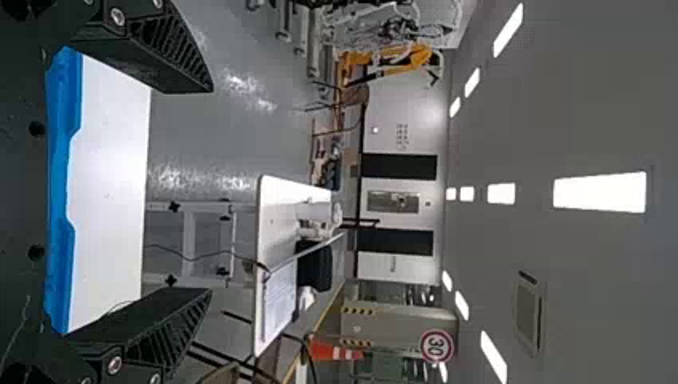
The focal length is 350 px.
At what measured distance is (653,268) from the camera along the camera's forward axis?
7.007 feet

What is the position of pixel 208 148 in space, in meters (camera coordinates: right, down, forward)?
(-0.802, -0.262, 2.117)

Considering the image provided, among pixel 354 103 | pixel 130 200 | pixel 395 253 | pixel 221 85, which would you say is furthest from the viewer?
pixel 395 253

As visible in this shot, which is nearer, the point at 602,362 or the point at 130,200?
the point at 130,200

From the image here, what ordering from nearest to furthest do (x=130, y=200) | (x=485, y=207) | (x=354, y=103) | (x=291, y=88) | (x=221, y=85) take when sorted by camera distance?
(x=130, y=200)
(x=221, y=85)
(x=291, y=88)
(x=354, y=103)
(x=485, y=207)

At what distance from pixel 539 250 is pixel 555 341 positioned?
926mm

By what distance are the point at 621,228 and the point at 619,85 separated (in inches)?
41.65

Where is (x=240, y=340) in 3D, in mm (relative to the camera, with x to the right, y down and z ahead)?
(-758, 1147, 2643)

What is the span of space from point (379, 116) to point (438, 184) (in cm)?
245.1

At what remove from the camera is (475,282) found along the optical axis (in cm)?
624.5

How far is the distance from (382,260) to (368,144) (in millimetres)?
3286

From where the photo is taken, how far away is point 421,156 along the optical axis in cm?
936.1

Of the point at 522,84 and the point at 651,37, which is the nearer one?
the point at 651,37

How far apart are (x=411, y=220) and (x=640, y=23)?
7.452 m

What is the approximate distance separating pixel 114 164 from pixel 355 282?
9.809 meters

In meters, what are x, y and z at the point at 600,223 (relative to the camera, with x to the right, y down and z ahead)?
(2.039, 0.254, 2.678)

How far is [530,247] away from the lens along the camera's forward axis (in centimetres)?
399.0

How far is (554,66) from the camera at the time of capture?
3650 millimetres

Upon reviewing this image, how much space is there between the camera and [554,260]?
3.393 m

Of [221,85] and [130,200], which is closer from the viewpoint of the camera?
[130,200]

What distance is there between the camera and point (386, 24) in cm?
371.8

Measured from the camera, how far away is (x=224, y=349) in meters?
2.388

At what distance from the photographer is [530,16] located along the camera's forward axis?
4368 mm
